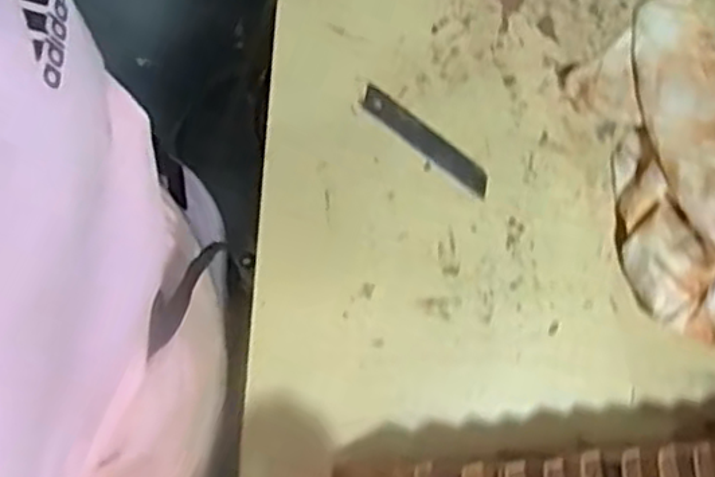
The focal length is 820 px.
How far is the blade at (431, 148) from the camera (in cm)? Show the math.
Edges: (363, 93), (487, 189)
Physical size ~ 9.8 cm
Size in pixels = sqrt((487 - 363)**2 + (189 - 93)**2) = 157 px
Depth = focal length * physical size / size in pixels = 820 * 9.8 / 157 = 51.2 cm
